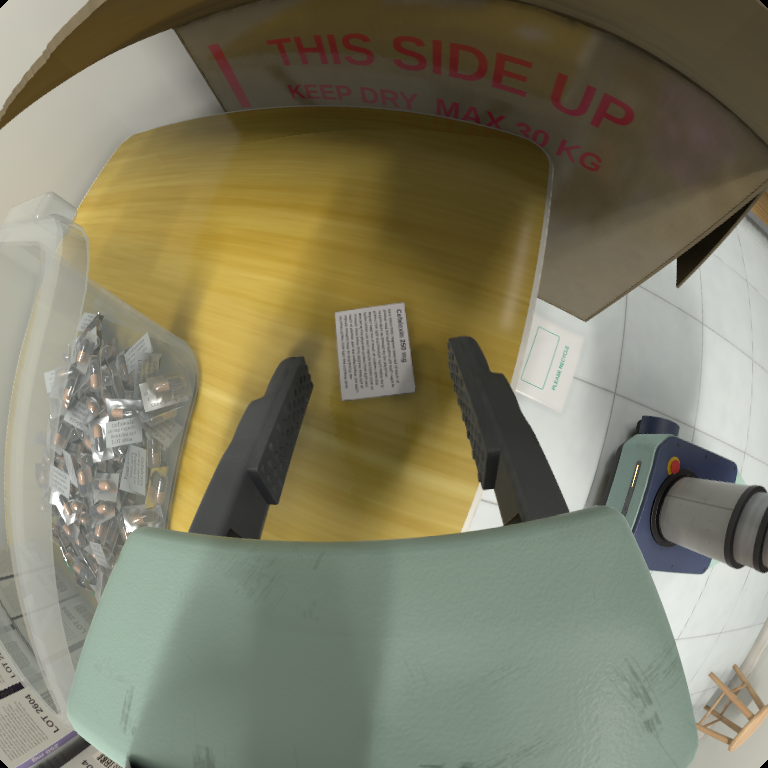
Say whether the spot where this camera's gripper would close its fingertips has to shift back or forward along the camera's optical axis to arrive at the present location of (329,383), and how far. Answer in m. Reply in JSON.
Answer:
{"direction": "forward", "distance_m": 0.029}

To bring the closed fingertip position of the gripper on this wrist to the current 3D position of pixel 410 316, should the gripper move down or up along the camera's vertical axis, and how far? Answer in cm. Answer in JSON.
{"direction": "up", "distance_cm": 2.2}

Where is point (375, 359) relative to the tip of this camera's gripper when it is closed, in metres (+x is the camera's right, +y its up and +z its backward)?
(-0.002, 0.000, -0.026)

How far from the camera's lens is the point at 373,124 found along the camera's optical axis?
188 millimetres

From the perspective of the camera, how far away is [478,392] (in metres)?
0.090

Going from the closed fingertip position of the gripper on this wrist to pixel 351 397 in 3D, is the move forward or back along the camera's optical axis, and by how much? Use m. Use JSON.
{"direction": "forward", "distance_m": 0.025}

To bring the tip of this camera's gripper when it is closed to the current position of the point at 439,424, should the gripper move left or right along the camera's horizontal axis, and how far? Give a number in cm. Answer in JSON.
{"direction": "right", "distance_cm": 3.0}

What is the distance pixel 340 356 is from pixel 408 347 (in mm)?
35

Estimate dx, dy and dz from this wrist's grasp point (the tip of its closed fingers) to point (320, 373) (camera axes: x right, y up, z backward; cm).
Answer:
(-3.0, -0.7, -3.0)

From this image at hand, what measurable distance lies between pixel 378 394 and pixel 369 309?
44 millimetres

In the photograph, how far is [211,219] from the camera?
189 millimetres

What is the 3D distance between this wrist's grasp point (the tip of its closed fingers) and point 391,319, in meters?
0.035

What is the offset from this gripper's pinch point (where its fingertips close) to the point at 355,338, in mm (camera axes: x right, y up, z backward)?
(-12, 11, -29)

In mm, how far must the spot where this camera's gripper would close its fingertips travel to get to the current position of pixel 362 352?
29

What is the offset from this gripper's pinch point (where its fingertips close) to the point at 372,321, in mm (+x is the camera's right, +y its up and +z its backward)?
(-3, 19, -29)

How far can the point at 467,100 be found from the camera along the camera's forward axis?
191 mm

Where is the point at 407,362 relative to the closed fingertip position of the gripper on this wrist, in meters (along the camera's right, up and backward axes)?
(0.014, -0.002, -0.024)

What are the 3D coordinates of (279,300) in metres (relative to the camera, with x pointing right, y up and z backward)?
(-0.059, 0.047, -0.173)

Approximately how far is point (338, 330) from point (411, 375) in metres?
0.044

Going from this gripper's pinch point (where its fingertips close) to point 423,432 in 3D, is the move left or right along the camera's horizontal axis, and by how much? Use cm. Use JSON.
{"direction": "right", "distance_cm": 2.2}
